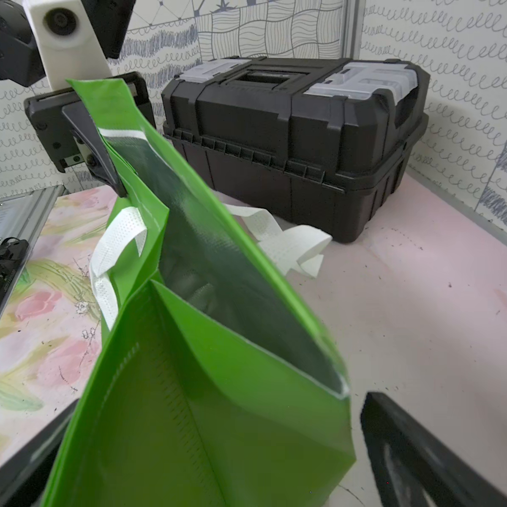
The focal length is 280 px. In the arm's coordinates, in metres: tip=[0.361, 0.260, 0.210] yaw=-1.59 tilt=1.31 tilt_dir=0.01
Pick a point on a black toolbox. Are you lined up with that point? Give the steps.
Black toolbox: pixel (296, 136)
Spot straight below the gripper: below the picture
Gap right in the picture: about 0.081 m
Gap up in the picture: about 0.325 m
Picture right, in the arm's axes = (cos(yaw), sin(yaw)) = (cos(-1.59), sin(-1.59)) = (-0.019, -1.000)
Picture up, in the arm's axes = (-sin(yaw), cos(yaw)) = (1.000, -0.019)
Move = gap right * picture right + gap up * picture up = 0.081 * (-0.019, -1.000) + 0.325 * (1.000, -0.019) = (0.323, -0.087) m
Goal = tip + move = (0.361, 0.260) + (0.323, -0.087) = (0.684, 0.173) m
Distance to move = sqrt(0.323^2 + (-0.087)^2) = 0.335 m
Lined up (within 0.02 m)? 0.335 >= 0.02, so no
